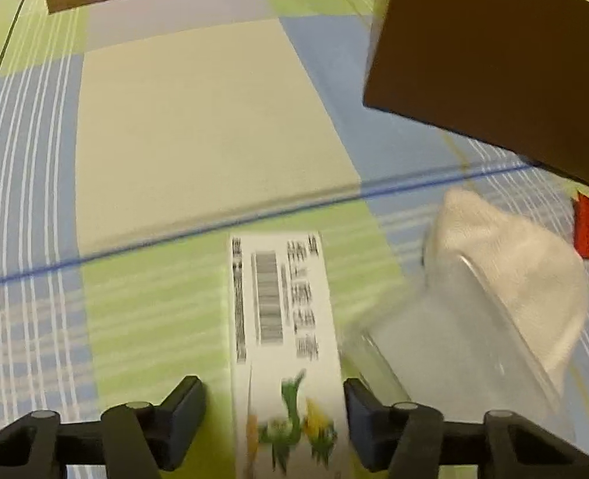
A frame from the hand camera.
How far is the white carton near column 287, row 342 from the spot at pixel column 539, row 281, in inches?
3.9in
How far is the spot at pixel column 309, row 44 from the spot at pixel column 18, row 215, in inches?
8.6in
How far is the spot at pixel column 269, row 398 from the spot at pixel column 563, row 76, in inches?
8.8in
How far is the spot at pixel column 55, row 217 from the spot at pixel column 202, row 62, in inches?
5.5in
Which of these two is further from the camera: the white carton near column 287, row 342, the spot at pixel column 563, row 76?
It's the spot at pixel column 563, row 76.
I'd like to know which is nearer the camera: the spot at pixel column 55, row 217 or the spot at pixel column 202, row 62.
The spot at pixel column 55, row 217 sits closer.
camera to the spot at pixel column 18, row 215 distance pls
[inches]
Estimated at 7.5in.
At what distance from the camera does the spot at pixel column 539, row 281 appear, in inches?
Around 5.8in.
